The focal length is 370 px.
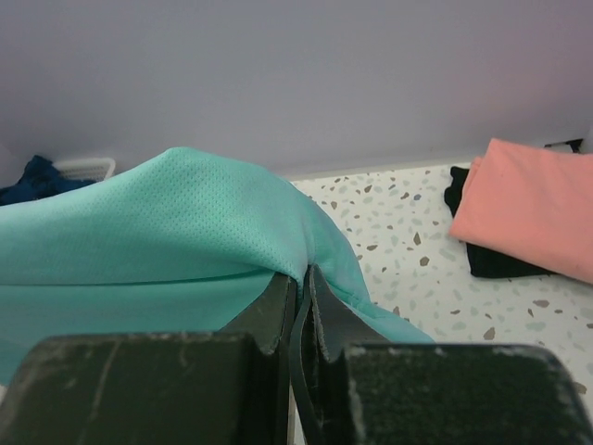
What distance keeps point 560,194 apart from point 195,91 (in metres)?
0.63

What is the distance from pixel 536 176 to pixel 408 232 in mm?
219

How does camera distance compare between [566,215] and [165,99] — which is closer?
[566,215]

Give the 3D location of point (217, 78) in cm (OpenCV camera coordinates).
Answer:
(-15.0, -25.9, 62.7)

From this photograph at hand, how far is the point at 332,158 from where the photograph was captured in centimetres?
76.5

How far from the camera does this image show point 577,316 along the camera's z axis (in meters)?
0.50

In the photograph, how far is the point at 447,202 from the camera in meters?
0.65

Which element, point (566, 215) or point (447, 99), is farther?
point (447, 99)

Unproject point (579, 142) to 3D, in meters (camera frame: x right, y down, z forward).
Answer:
(0.520, -0.162, 0.680)

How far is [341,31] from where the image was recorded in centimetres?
54.6

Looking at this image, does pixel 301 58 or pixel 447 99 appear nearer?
pixel 301 58

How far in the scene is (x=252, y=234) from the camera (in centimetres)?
13.0

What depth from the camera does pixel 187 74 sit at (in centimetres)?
62.6

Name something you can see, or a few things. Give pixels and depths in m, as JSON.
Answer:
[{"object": "black t-shirt", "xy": [482, 260], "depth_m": 0.558}, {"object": "salmon-pink t-shirt", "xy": [528, 204], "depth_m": 0.550}]

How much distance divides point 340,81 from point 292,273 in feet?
1.83

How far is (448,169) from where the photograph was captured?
69.8 cm

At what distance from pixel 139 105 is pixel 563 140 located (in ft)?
2.65

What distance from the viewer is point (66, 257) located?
141 mm
